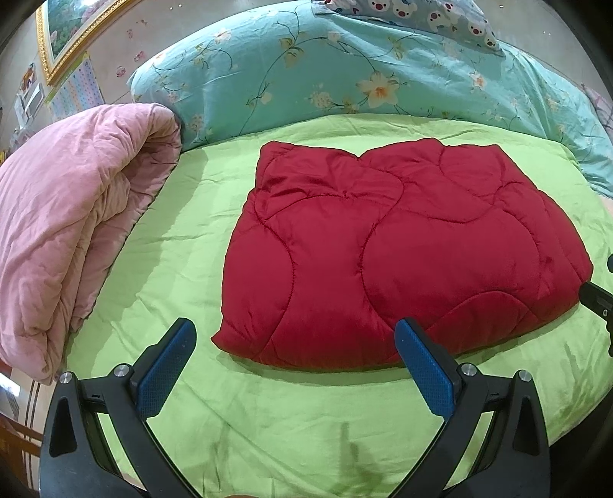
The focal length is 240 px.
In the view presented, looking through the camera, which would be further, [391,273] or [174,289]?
[174,289]

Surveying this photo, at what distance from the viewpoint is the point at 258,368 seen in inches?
9.16

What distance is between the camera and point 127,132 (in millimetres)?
378

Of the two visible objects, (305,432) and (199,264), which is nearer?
(305,432)

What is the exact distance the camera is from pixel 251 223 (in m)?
0.269

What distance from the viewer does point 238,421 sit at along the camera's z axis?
0.631 ft

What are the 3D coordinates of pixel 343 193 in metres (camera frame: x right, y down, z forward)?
(0.056, -0.067, 0.269)

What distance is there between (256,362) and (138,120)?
55.4 centimetres

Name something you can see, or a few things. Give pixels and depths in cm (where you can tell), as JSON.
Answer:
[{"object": "red quilted garment", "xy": [402, 253], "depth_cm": 18.8}, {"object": "rolled pink quilt", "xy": [72, 230]}, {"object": "green bed sheet", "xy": [184, 245], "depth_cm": 39.5}, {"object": "teal floral duvet", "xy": [345, 72], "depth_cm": 44.4}]

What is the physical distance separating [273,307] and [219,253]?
19.7 centimetres

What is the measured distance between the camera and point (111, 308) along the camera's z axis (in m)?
0.319

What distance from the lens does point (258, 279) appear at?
0.218 meters

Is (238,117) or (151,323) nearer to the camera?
(151,323)

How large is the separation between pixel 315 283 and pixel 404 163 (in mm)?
221

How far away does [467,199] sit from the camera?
0.676ft

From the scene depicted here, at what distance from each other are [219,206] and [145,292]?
219mm

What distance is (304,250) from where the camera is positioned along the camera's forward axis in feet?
0.709

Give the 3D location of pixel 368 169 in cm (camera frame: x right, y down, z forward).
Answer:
(9.7, -11.0, 29.4)
